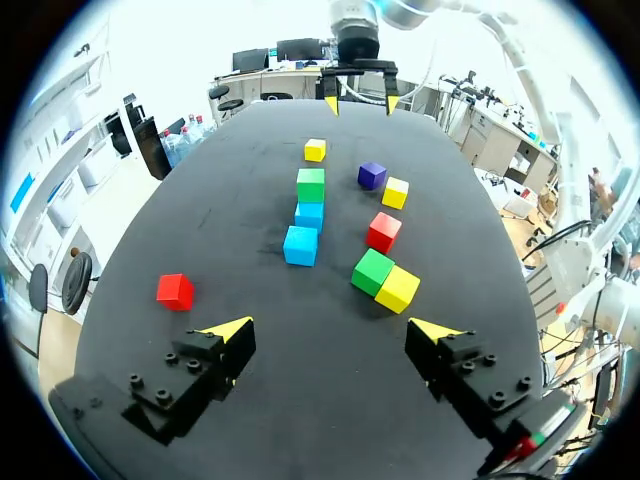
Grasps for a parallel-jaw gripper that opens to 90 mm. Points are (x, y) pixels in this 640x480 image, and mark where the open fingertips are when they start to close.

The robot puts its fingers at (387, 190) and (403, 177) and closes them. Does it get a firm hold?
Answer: No

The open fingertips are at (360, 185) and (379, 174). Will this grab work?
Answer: Yes

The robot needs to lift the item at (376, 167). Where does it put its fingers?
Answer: [[351, 186], [391, 176]]

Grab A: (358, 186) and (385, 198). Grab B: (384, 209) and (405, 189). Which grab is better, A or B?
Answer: B

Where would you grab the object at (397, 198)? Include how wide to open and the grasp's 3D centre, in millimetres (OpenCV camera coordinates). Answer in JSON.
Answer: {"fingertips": [[377, 192], [410, 203]], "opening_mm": 52, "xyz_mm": [94, -68, 294]}

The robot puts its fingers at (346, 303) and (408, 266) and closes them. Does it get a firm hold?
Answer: Yes

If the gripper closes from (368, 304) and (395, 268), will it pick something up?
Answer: Yes

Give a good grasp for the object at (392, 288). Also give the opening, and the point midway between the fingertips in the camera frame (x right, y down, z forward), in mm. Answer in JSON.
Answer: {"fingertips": [[369, 313], [396, 262]], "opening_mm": 68, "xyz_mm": [56, 43, 208]}

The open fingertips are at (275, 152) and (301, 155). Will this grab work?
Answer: No

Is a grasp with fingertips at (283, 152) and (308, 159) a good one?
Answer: No

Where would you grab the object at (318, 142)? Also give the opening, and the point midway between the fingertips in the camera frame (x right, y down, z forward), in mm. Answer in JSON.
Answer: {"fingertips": [[302, 152], [329, 156]], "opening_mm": 52, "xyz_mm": [-25, -163, 358]}

